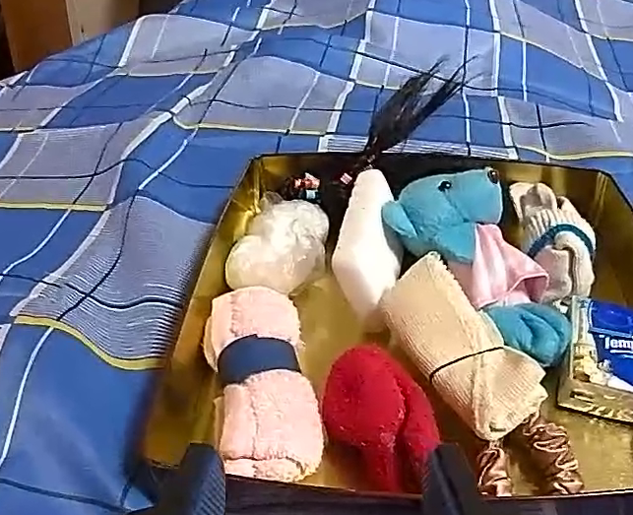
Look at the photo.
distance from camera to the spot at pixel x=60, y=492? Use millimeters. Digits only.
281
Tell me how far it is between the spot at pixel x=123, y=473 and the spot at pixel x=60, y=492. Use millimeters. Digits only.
37
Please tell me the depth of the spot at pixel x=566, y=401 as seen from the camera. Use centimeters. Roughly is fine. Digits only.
31
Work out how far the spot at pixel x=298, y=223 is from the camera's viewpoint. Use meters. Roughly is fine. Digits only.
0.39
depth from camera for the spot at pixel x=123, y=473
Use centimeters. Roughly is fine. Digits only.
29
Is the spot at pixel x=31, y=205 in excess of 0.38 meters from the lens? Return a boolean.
True
